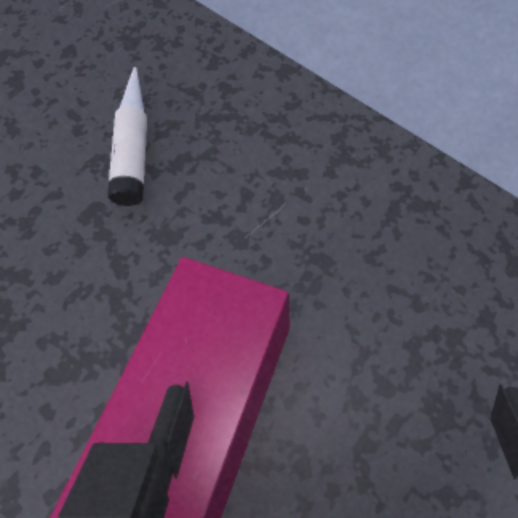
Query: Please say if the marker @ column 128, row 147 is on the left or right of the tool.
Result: Left
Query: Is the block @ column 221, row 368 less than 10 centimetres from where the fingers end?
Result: Yes
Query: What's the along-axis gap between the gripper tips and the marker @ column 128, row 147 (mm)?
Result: 135 millimetres
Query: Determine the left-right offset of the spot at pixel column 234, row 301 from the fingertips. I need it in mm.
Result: Left: 39 millimetres
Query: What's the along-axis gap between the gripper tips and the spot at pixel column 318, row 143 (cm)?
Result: 16.3 centimetres
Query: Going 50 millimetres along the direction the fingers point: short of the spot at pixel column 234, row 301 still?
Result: No
